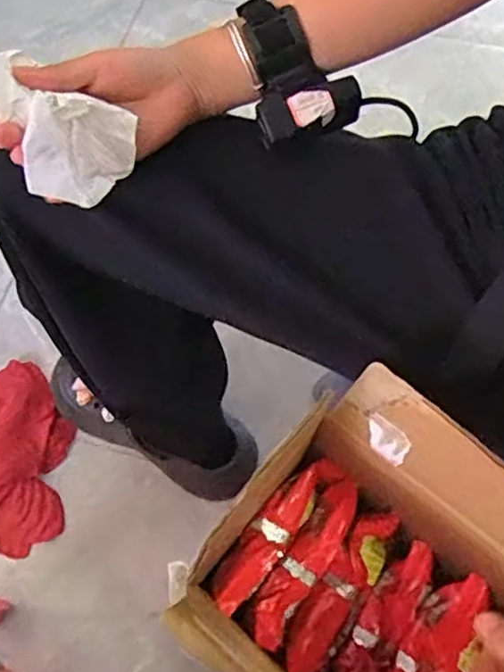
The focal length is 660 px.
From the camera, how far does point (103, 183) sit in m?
0.395

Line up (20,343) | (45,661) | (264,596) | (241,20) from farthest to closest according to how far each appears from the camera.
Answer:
(20,343) > (45,661) > (264,596) > (241,20)

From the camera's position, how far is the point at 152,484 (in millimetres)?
842

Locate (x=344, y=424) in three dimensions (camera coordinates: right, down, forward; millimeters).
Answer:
(62, 58, 457)

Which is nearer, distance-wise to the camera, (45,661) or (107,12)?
(45,661)

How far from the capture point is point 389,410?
418 millimetres

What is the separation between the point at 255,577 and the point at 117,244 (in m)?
0.270

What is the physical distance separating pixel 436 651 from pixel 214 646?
21.8 centimetres

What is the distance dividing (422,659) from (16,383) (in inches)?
22.73

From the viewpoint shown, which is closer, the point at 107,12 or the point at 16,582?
the point at 16,582

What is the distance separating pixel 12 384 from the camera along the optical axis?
33.73 inches

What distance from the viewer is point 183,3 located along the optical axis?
1140 mm

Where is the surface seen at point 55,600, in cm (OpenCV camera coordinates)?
(-22.9, 30.3, 79.3)

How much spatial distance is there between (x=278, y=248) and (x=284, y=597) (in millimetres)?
270

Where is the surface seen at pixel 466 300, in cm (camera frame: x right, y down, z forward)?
(14.0, -2.5, 44.2)

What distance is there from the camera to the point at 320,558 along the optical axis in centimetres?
54.3

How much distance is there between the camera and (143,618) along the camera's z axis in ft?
2.554

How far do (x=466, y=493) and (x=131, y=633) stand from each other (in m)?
0.520

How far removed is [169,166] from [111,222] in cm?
5.8

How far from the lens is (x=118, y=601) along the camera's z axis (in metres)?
0.804

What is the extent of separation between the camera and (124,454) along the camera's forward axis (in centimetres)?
85.4

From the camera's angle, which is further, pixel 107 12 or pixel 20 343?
pixel 107 12

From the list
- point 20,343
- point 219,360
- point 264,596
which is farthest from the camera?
point 20,343
